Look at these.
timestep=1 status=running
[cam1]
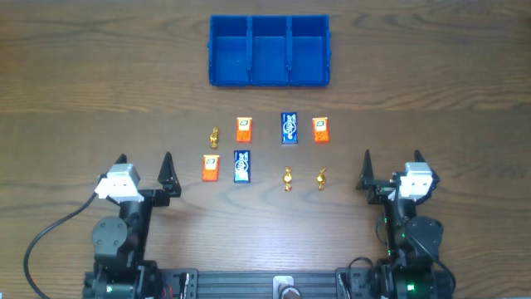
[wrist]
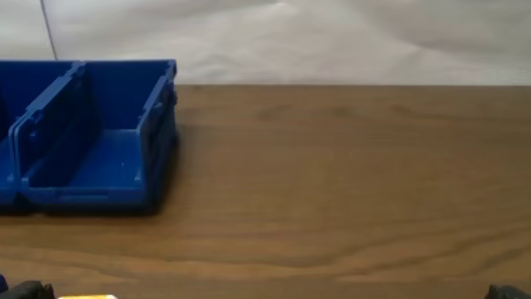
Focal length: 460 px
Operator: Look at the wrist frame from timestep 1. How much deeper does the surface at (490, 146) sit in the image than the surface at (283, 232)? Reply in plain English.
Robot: The depth offset of the surface at (490, 146) relative to the surface at (283, 232) is 11.3 centimeters.
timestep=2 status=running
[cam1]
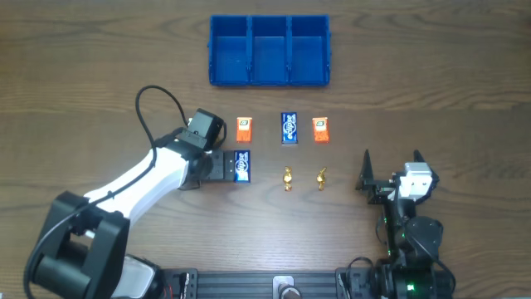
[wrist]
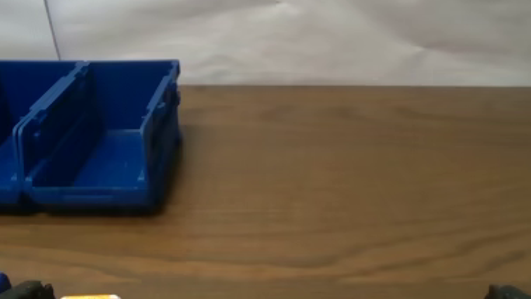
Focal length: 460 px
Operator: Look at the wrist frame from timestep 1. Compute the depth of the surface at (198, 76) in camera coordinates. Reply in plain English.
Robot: Seen from the camera, the surface at (198, 76) lies at a depth of 61.6 centimeters.
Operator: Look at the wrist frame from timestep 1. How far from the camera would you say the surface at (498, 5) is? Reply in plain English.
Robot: The scene depth at the surface at (498, 5) is 55.6 centimeters.
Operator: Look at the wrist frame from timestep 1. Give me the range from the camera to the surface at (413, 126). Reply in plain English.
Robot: From the look of it, the surface at (413, 126) is 50.6 centimeters from the camera.
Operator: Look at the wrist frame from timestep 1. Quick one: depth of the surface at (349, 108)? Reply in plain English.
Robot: Along the camera's viewing axis, the surface at (349, 108) is 54.6 centimeters out.
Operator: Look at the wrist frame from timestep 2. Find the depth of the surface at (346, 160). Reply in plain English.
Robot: Relative to the camera, the surface at (346, 160) sits at a depth of 44.8 centimeters.
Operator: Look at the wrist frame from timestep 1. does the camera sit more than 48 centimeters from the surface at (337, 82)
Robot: Yes.
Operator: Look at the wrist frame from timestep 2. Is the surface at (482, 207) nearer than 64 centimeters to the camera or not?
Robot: Yes.
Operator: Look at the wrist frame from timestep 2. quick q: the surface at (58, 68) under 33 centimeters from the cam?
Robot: No.
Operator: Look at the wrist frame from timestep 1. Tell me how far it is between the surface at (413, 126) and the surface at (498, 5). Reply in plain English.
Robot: A straight line from the surface at (413, 126) to the surface at (498, 5) would be 20.2 centimeters long.
